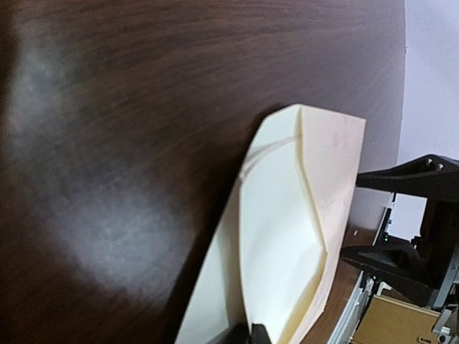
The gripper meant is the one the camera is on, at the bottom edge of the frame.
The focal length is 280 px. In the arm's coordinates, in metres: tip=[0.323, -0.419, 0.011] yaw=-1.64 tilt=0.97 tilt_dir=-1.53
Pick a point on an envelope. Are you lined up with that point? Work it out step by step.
Envelope: at (272, 258)
Where the gripper would land if lowered straight down: (240, 330)
Error right in the image ≈ 0.017 m
Error up in the image ≈ 0.025 m
Image right, in the arm's axes = (cos(yaw), sin(yaw)) = (cos(-1.64), sin(-1.64)) = (-0.069, -0.998)
Image up, in the arm's axes = (-sin(yaw), cos(yaw)) = (0.998, -0.069)
Move = error right × image right + error up × image up = 0.017 × (-0.069, -0.998) + 0.025 × (0.998, -0.069) = (0.024, -0.019) m
New position = tip + move = (0.323, -0.419) + (0.024, -0.019) = (0.347, -0.438) m
Distance to move = √(0.024² + (-0.019)²) = 0.031 m
Lined up (within 0.02 m)? 0.031 ≥ 0.02, so no
